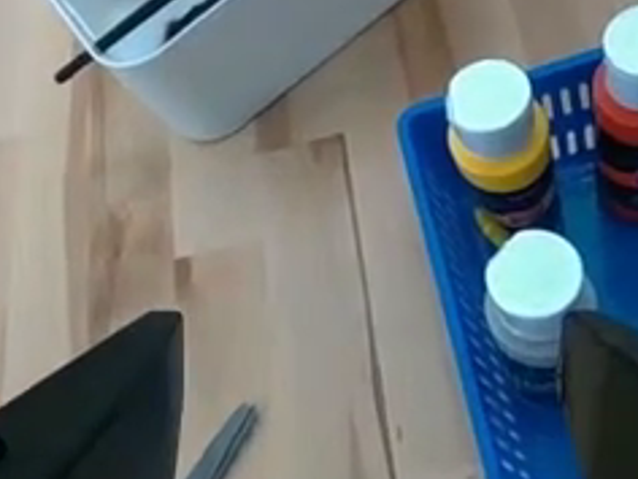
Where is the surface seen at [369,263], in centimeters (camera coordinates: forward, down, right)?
(37.6, 1.0, 2.1)

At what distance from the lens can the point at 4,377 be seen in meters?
0.41

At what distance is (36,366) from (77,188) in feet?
0.30

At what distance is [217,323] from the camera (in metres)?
0.39

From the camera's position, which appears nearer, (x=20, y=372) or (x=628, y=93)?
(x=628, y=93)

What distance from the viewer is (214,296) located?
0.39 meters

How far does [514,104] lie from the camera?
0.894ft

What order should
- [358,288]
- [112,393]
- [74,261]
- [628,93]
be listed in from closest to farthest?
[112,393]
[628,93]
[358,288]
[74,261]

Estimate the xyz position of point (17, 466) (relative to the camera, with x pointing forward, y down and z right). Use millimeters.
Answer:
(66, 17, -23)

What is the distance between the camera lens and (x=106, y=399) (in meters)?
0.08

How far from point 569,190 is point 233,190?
151 millimetres

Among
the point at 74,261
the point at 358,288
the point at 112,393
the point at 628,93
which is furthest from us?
the point at 74,261

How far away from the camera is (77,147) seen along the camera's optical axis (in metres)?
0.45

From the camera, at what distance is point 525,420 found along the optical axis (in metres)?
0.32

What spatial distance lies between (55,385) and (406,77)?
344 millimetres

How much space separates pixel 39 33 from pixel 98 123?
83 millimetres

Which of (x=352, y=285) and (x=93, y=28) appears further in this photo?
(x=93, y=28)

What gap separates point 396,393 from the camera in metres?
0.35

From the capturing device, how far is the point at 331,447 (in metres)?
0.35

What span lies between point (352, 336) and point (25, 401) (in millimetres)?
291

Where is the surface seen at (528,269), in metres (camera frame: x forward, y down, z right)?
(0.248, 0.008, 0.059)

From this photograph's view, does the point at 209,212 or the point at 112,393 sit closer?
the point at 112,393

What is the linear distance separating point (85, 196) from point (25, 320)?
2.64 inches
